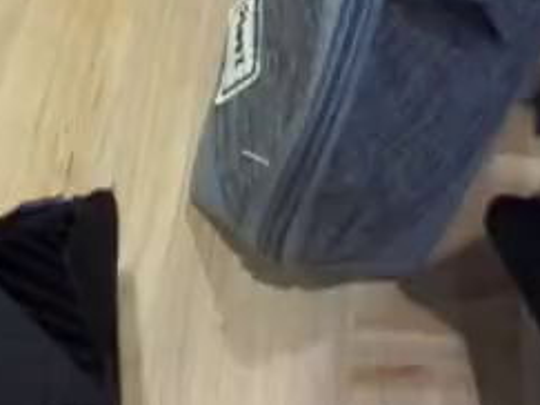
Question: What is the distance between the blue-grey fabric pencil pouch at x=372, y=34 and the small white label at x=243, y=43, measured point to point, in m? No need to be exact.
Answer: 0.04 m.

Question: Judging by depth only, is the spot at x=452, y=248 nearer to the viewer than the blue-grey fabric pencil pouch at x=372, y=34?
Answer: No.

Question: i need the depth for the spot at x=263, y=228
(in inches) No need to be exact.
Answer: 9 in.

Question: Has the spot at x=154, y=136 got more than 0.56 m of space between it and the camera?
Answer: No.

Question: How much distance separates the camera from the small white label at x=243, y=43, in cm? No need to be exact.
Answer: 22 cm.

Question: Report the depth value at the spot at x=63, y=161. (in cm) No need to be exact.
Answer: 28 cm.

